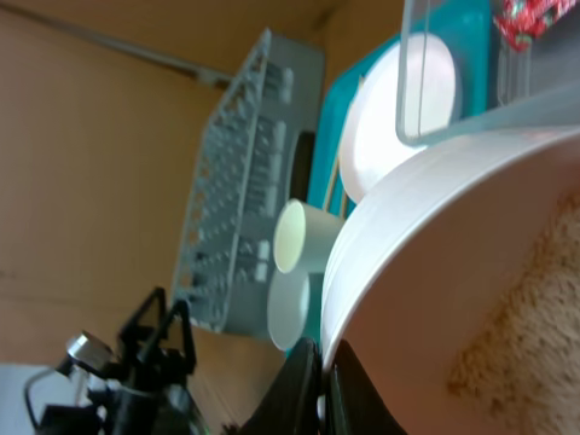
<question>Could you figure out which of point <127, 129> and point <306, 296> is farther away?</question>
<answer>point <127, 129></answer>
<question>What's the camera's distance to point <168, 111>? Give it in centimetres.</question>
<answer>110.2 cm</answer>
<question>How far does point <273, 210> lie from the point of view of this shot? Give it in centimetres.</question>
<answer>58.4 cm</answer>
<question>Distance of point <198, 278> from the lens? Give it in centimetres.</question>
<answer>99.7 cm</answer>
